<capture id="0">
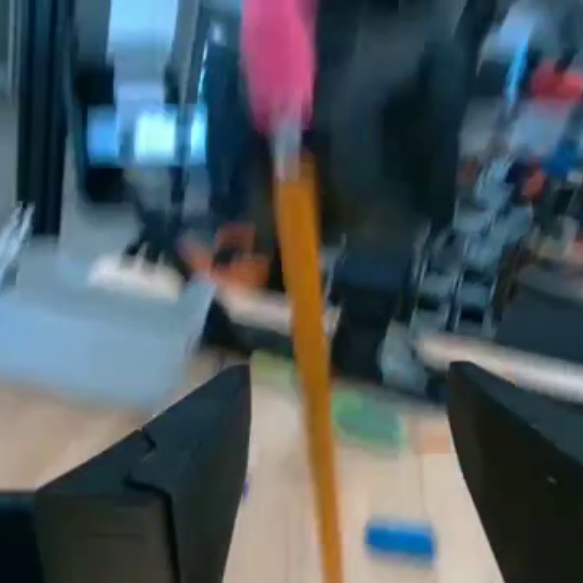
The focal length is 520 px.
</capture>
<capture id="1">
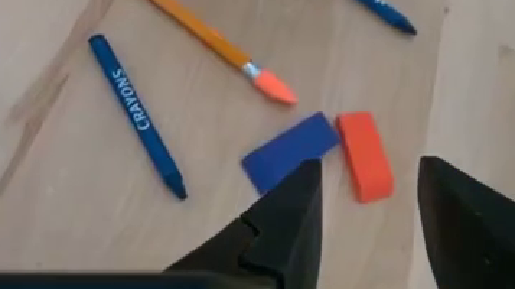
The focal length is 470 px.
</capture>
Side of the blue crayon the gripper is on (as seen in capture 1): right
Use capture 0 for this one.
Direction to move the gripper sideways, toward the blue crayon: right.
